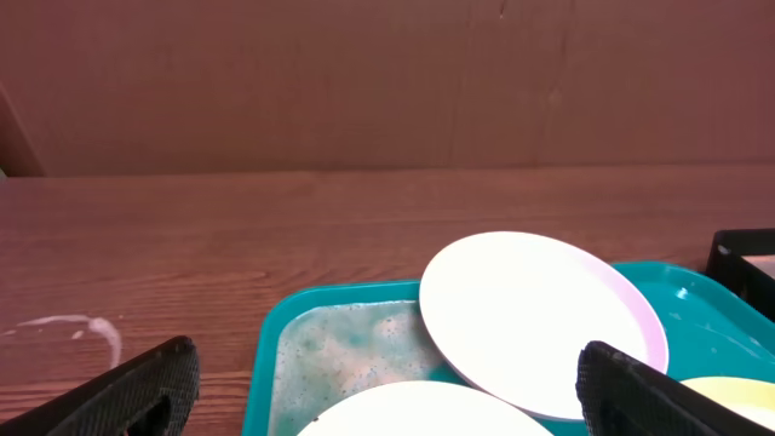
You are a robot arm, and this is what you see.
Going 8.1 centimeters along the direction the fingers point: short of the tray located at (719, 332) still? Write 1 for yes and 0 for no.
1
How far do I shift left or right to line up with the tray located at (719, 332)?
27.9 centimeters to the right
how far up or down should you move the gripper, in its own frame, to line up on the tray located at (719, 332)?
15.9 centimeters down
